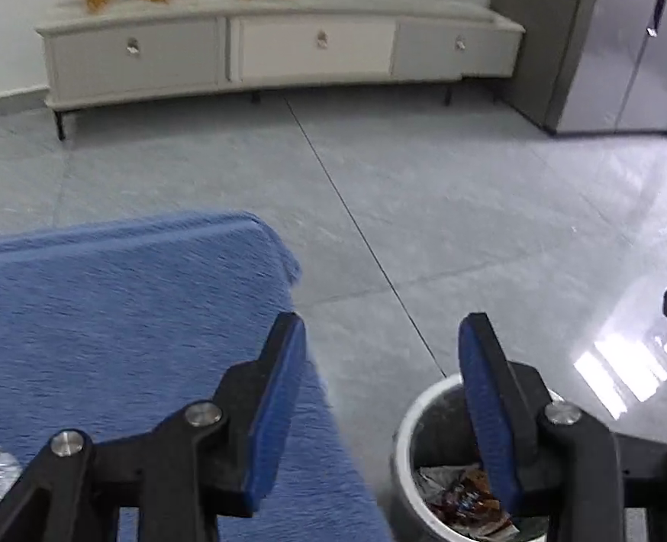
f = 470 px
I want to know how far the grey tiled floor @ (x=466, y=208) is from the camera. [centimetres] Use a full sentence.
Measured from the camera, the grey tiled floor @ (x=466, y=208) is 131cm away.
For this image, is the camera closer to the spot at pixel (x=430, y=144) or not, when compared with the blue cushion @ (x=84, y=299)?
no
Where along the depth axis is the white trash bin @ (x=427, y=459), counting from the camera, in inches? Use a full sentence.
The estimated depth of the white trash bin @ (x=427, y=459) from the camera is 25in.
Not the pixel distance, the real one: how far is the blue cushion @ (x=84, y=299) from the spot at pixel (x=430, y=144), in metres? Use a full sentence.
As the crow flies, the blue cushion @ (x=84, y=299) to the spot at pixel (x=430, y=144) is 1.41m.
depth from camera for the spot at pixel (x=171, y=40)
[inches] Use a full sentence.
Measured from the camera, the spot at pixel (x=171, y=40) is 51in away.
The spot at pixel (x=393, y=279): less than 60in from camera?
yes
